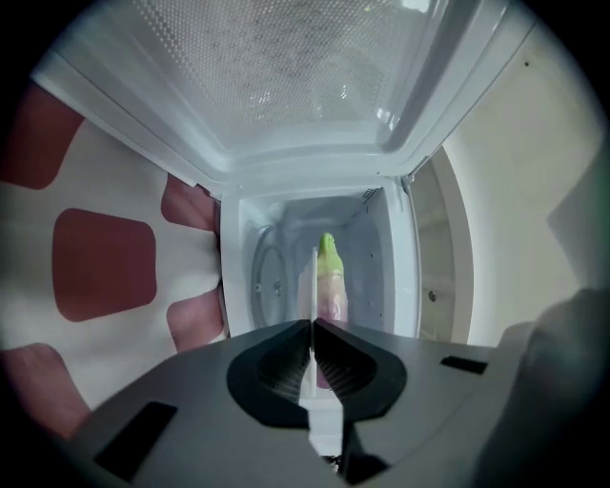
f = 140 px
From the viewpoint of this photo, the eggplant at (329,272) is 5.1 inches away.
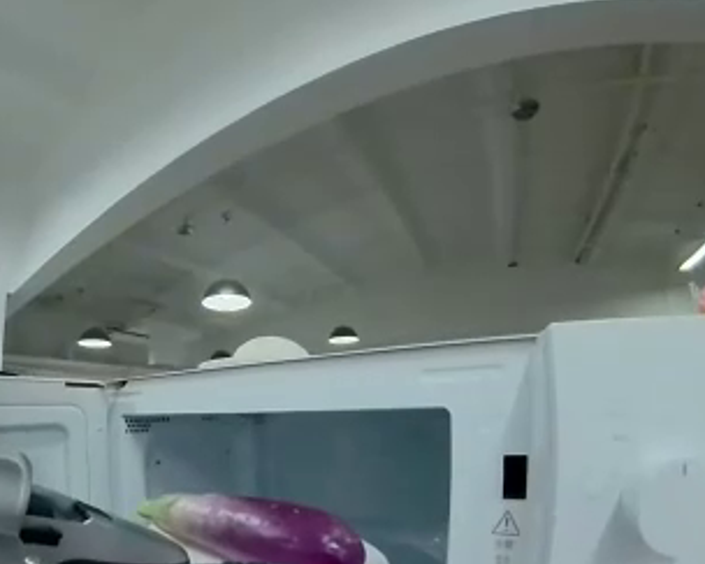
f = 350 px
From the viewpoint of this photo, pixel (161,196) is 67.4 inches away.
